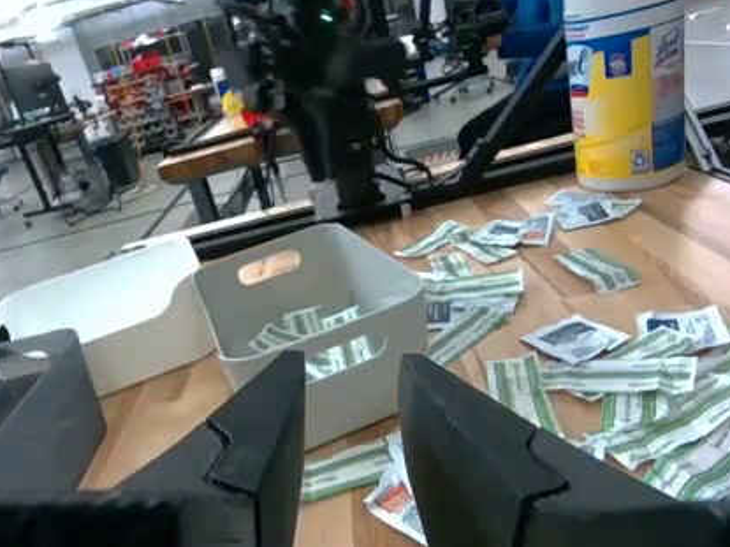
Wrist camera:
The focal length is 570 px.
**Is the distance from the camera to pixel (699,71) greater than the distance to pixel (60,65)?**
nope

**Estimate the camera's range to pixel (41,308). Roughly is fine.**
52 centimetres

**how far away is pixel (722,62) from pixel (182,208)
Roughly is fine.**
345 centimetres

**Which one is farther, camera-wise: pixel (125,80) or pixel (131,231)?**
pixel (125,80)

